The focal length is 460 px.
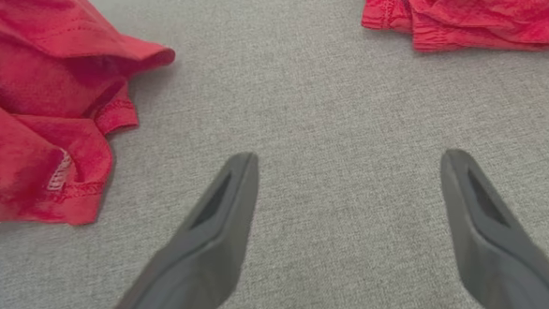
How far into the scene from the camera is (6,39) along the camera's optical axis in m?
0.22

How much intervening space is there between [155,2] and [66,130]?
0.19 m

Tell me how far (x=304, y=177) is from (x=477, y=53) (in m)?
0.13

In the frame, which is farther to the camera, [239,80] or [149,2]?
[149,2]

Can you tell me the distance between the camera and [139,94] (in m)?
0.29

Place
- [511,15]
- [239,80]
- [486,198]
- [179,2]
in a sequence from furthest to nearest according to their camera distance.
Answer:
[179,2] > [239,80] > [511,15] > [486,198]

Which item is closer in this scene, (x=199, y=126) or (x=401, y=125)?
(x=401, y=125)

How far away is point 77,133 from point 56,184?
0.03 meters

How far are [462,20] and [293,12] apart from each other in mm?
132

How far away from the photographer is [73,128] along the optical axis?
0.24m

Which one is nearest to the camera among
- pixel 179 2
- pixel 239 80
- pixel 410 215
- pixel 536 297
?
pixel 536 297

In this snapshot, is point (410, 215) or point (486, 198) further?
point (410, 215)

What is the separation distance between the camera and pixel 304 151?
22.7 centimetres

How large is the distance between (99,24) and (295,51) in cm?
10.8

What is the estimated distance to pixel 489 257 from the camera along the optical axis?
0.07 meters

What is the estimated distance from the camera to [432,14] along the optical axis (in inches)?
9.30

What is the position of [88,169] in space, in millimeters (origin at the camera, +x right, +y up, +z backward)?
(-88, -7, -240)

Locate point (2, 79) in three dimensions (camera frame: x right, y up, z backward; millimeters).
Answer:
(-118, 34, -224)

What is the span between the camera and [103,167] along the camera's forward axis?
0.24 m

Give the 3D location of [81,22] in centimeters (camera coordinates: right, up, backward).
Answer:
(-8.9, 6.3, -23.4)

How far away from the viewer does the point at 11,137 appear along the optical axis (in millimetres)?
214

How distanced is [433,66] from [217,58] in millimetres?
135

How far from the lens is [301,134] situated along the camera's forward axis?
9.27 inches
